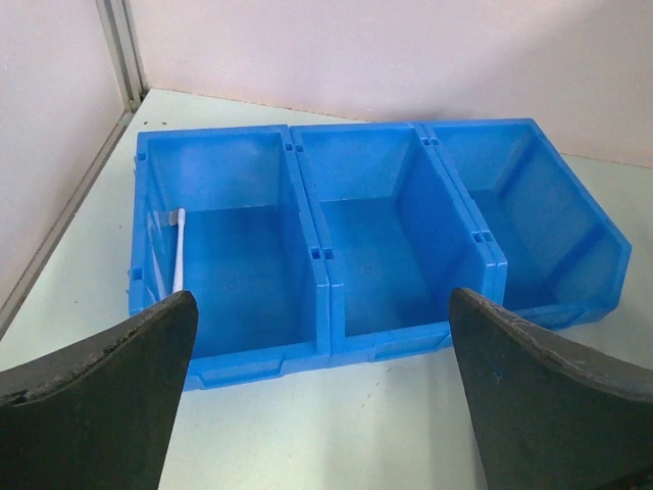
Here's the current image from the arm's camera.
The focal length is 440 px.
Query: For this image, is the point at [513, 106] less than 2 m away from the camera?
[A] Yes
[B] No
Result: [A] Yes
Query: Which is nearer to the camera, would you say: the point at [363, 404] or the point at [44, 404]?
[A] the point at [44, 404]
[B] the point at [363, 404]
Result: [A] the point at [44, 404]
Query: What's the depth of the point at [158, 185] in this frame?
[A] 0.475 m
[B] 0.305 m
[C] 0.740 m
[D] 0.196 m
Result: [A] 0.475 m
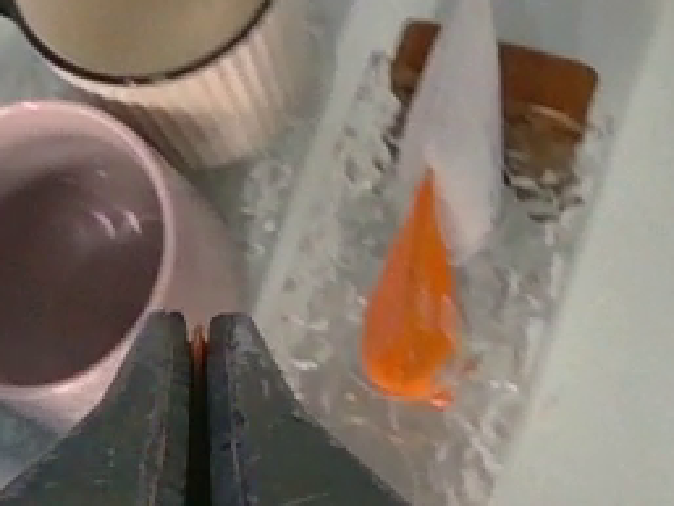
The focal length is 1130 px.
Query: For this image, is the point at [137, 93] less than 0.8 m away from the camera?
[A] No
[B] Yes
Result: [B] Yes
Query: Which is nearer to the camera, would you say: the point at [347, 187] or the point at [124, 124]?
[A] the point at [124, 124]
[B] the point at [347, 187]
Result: [A] the point at [124, 124]
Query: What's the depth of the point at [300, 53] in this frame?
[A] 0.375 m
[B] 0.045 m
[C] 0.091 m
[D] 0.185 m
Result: [A] 0.375 m
